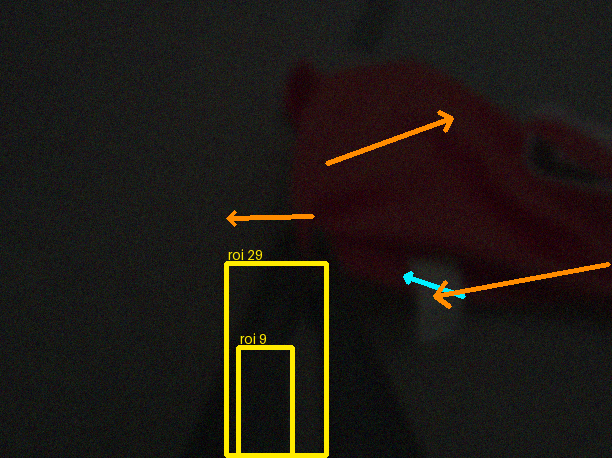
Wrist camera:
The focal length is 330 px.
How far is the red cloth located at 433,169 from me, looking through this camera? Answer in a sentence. The camera is 16.6 centimetres from the red cloth located at 433,169.
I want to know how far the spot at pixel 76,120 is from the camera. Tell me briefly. Looks like 15.3 centimetres.
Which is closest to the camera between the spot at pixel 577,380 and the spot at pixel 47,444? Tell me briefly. The spot at pixel 47,444, it seems.
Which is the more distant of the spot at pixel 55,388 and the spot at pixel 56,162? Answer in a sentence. The spot at pixel 56,162 is the farther one.
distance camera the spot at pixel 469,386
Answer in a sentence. The spot at pixel 469,386 sits about 14.7 centimetres away.
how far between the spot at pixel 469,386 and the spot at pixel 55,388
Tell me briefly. Close to 16.0 centimetres.
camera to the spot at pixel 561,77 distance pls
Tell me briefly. Estimated at 77.7 centimetres.
